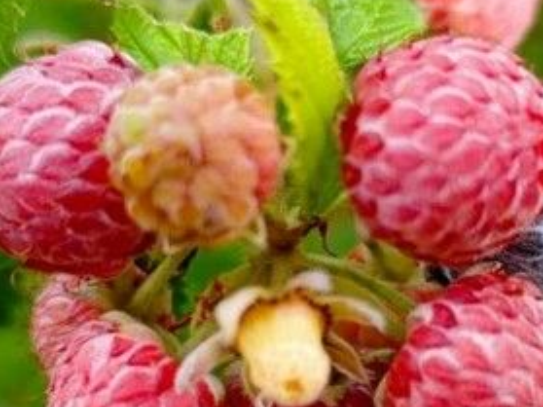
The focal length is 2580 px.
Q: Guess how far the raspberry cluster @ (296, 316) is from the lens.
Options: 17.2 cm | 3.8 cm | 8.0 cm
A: 17.2 cm
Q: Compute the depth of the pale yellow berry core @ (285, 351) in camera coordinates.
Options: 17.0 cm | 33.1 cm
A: 17.0 cm
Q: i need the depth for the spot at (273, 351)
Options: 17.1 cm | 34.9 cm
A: 17.1 cm
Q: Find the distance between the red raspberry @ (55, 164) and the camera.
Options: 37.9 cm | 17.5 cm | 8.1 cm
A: 17.5 cm
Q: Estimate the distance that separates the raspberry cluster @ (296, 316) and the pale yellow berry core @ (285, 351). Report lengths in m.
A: 0.003 m
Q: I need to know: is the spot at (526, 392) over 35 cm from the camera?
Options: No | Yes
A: No
